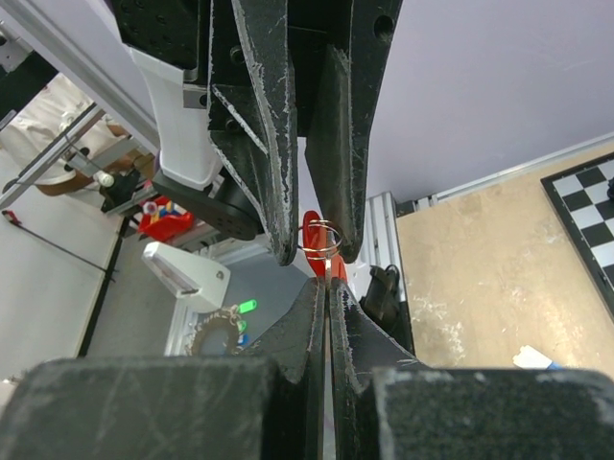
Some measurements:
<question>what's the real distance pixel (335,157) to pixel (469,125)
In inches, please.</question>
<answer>approx. 27.6in</answer>
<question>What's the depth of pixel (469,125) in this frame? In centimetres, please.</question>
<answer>approx. 76.1cm</answer>
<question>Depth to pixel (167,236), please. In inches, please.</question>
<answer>approx. 52.5in</answer>
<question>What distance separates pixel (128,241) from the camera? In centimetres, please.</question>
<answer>approx. 315.2cm</answer>
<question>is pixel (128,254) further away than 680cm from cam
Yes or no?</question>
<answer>no</answer>
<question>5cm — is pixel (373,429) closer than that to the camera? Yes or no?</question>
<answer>yes</answer>
